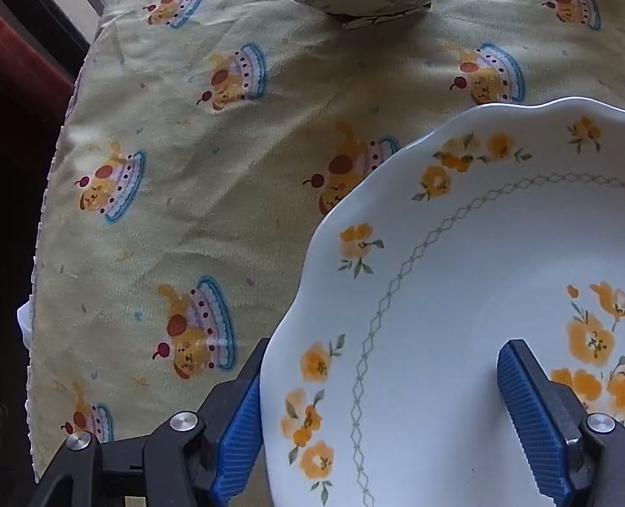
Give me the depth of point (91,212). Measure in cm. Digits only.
16.4
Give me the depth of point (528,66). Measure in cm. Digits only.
14.5
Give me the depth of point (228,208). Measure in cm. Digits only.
15.8
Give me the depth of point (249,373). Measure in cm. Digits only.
10.1
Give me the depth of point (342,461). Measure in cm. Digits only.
10.0
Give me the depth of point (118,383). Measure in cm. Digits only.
14.5
